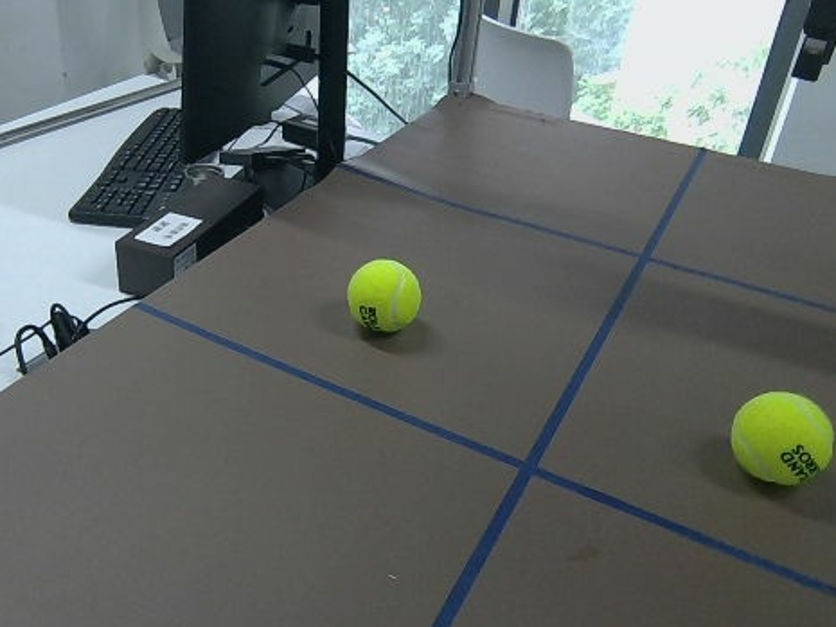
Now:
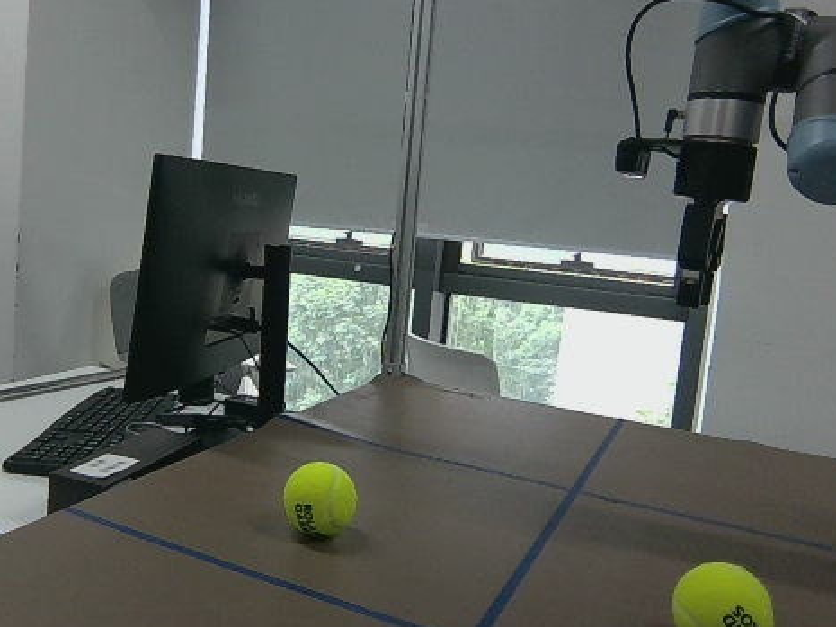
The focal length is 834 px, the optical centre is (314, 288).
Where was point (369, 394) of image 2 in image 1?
[434, 124]
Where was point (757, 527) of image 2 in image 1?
[832, 302]
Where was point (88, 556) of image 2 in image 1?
[162, 364]
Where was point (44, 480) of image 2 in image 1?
[110, 237]
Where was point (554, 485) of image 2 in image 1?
[624, 251]
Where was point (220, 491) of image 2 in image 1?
[283, 274]
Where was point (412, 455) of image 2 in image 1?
[478, 214]
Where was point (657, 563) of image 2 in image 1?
[721, 354]
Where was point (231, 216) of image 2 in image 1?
out of view
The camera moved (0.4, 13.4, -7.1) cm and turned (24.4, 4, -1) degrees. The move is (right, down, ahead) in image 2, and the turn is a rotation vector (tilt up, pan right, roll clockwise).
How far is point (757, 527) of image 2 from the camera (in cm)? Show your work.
Same point in image 1: (832, 302)
Lens distortion: small
With the camera's turn undone = (832, 302) rotated by (-24.4, -4, 1) degrees = (800, 684)
Shift in y = 684 - 527 = 157 px
Pixels from centre = 684 - 288 = 396 px
Depth = (focal length * move down - pixels from centre * move ahead) / shift = (834 * 13.4 - 396 * (-7.1)) / 157 = (11175.6 - (-2811.6)) / 157 = 13987.2 / 157 = 89.1 cm
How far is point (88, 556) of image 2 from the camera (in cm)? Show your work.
Same point in image 1: (162, 364)
Lens distortion: small
With the camera's turn undone = (162, 364) rotated by (-24.4, -4, 1) degrees = (68, 763)
Shift in y = 763 - 556 = 207 px
Pixels from centre = 763 - 288 = 475 px
Depth = (focal length * move down - pixels from centre * move ahead) / shift = (834 * 13.4 - 475 * (-7.1)) / 207 = (11175.6 - (-3372.5)) / 207 = 14548.1 / 207 = 70.3 cm
